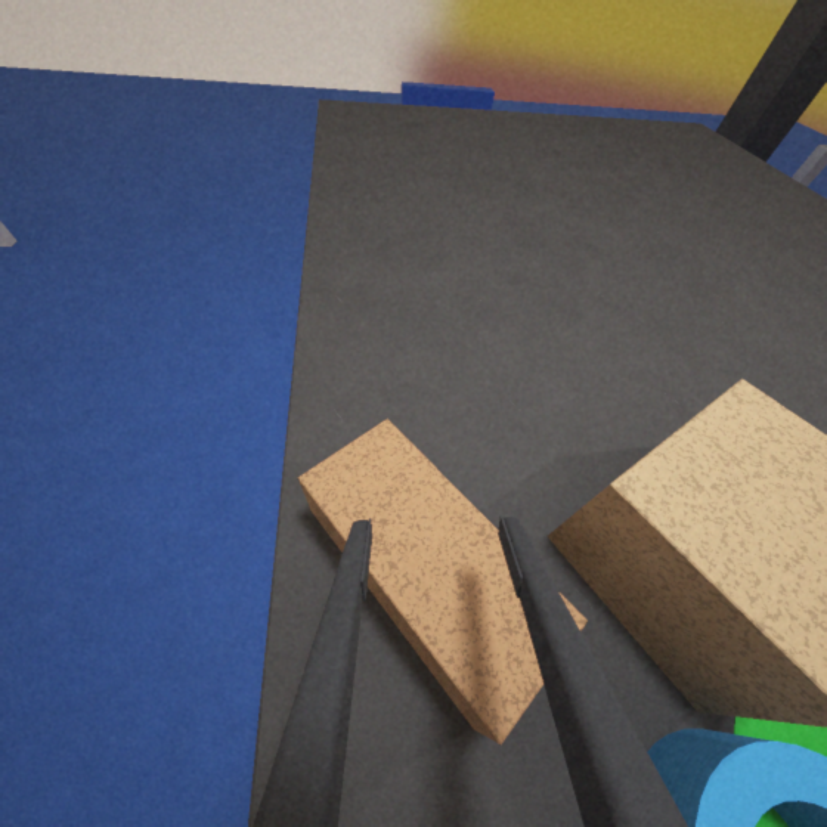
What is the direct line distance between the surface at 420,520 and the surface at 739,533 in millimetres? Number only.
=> 159
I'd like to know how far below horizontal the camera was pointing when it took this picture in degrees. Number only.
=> 54
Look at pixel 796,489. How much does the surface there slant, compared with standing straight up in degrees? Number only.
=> 90
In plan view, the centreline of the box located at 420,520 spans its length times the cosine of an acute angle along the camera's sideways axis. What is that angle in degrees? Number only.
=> 48
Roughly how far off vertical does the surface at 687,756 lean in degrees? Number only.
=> 0
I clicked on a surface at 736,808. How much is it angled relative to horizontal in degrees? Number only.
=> 0
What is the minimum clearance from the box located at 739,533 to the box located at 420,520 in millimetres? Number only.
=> 43
